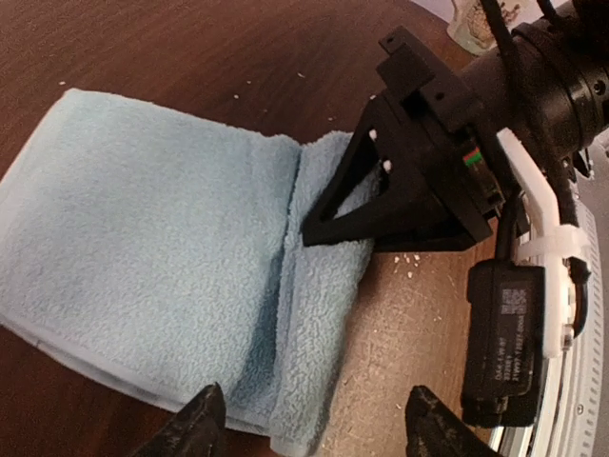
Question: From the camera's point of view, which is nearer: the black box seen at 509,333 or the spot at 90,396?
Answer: The black box seen at 509,333.

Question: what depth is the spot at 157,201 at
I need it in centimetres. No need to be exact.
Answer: Approx. 16 cm.

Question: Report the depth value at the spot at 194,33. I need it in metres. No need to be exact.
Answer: Approx. 0.24 m.

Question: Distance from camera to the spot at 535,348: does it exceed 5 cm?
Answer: Yes.

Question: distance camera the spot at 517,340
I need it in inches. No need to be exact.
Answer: Approx. 3 in.

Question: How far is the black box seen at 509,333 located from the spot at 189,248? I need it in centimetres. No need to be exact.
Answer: Approx. 15 cm.

